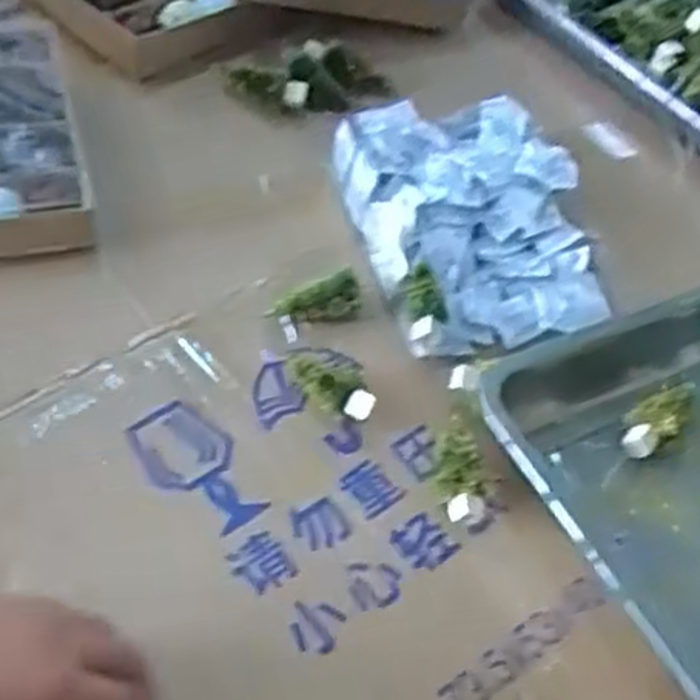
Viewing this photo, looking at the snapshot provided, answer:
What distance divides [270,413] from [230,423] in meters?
0.029

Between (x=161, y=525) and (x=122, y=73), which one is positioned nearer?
(x=161, y=525)

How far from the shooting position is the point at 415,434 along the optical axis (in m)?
0.692

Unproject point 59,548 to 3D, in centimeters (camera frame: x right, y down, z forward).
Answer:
(-17.0, 11.6, 59.4)

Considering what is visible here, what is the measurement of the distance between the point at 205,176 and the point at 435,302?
0.231m

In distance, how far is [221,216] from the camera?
811 millimetres

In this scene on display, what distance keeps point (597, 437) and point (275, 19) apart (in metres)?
0.451

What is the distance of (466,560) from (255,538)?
0.428 feet

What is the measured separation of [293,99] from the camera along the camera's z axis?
0.863 meters

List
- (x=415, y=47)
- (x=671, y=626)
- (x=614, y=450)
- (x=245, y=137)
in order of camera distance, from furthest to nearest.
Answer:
(x=415, y=47) → (x=245, y=137) → (x=614, y=450) → (x=671, y=626)

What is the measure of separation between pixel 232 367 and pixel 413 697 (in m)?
0.248

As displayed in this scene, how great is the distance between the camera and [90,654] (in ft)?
1.547

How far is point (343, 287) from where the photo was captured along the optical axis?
72.2 cm

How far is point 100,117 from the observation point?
0.832m

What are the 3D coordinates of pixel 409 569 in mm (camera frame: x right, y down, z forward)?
(36, 134, 629)

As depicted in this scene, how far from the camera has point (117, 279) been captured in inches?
29.42

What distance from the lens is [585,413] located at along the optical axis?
2.365ft

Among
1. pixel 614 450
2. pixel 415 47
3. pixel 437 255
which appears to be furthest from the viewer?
pixel 415 47

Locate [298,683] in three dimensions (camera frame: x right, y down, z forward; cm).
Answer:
(-2.9, 18.6, 56.8)

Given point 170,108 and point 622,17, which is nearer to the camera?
point 170,108

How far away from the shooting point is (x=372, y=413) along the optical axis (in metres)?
0.691

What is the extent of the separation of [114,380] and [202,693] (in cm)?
22.2

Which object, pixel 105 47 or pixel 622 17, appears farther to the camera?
pixel 622 17
